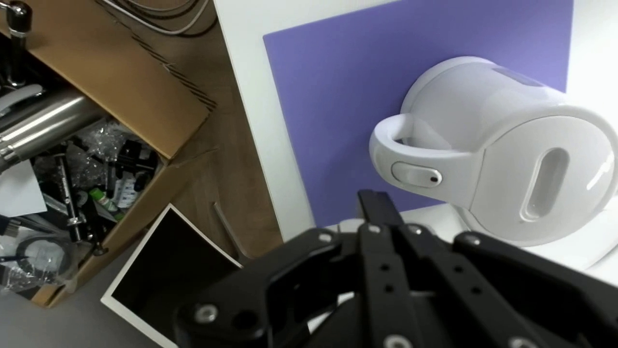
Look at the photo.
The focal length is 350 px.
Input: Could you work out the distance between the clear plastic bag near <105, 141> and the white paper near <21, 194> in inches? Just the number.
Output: 7.8
